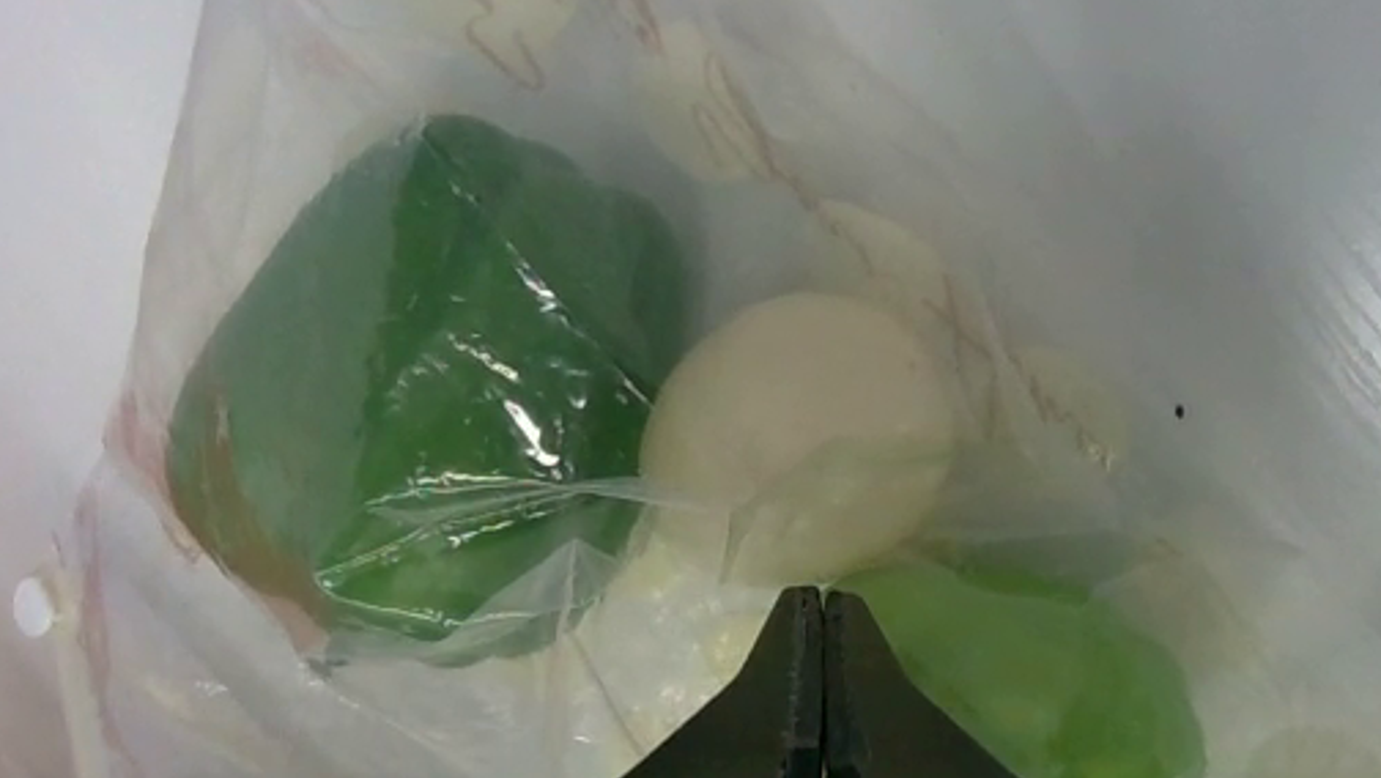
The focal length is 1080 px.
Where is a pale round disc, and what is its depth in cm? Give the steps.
Pixel: (798, 439)
Edges: (705, 550), (907, 326)
Apparent span = sqrt((907 - 705)**2 + (550 - 326)**2) = 302 px
True span ~ 5.6 cm
Depth = focal length * true span / apparent span = 1080 * 5.6 / 302 = 20.0 cm
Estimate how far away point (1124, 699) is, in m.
0.188
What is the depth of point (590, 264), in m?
0.206
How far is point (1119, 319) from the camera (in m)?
0.181
